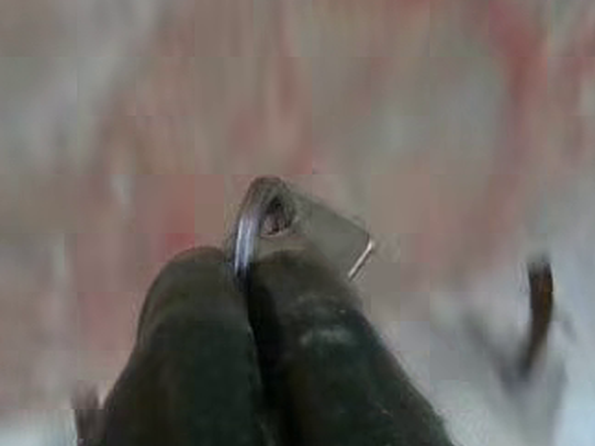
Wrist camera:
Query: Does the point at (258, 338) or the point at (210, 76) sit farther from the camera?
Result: The point at (210, 76).
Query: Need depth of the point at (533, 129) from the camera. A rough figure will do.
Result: It's 442 mm away.
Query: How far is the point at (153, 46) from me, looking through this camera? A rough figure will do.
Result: Depth: 262 mm.
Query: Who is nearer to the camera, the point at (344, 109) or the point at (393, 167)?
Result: The point at (344, 109), I think.
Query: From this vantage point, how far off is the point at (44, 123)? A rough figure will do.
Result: The point at (44, 123) sits about 267 mm away.
